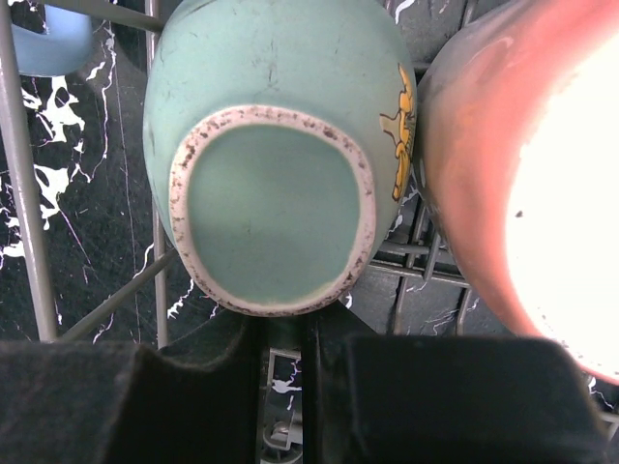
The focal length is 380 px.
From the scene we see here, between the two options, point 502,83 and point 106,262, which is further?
point 106,262

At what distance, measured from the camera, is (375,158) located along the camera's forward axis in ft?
0.253

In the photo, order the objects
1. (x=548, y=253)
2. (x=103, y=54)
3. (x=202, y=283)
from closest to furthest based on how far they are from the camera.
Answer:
(x=548, y=253)
(x=202, y=283)
(x=103, y=54)

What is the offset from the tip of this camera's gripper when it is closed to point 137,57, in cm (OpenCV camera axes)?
(-6.5, -9.3, 1.1)

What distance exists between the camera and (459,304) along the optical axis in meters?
0.178

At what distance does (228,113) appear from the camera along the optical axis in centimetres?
6.8

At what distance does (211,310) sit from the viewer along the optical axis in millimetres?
202

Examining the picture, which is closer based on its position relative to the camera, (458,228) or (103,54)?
(458,228)

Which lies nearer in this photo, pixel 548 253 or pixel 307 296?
pixel 548 253

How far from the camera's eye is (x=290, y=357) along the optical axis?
0.659ft

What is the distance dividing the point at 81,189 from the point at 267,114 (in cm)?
16.0

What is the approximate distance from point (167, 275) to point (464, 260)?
0.161 m

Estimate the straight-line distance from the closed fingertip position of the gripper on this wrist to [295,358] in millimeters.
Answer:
72

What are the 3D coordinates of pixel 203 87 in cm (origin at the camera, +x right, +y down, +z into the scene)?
(-2.1, -2.9, 7.3)

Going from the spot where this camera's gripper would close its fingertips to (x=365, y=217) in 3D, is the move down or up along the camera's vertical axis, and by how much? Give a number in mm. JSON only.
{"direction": "up", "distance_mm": 20}

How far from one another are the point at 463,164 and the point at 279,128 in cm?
3.5

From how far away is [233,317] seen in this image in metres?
0.093

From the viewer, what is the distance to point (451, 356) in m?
0.033

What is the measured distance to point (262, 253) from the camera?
80 mm

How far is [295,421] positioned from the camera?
185 mm

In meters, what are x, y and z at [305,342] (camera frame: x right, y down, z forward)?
(-0.001, 0.031, 0.110)

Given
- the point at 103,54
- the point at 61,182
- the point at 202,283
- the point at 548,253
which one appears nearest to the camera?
the point at 548,253

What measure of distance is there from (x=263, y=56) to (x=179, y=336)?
179mm

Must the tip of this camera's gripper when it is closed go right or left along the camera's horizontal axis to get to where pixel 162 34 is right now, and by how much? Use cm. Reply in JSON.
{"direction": "left", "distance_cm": 2.6}

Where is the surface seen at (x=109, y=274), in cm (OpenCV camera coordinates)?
(-10.8, 2.1, 20.4)

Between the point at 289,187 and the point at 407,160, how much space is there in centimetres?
3.2
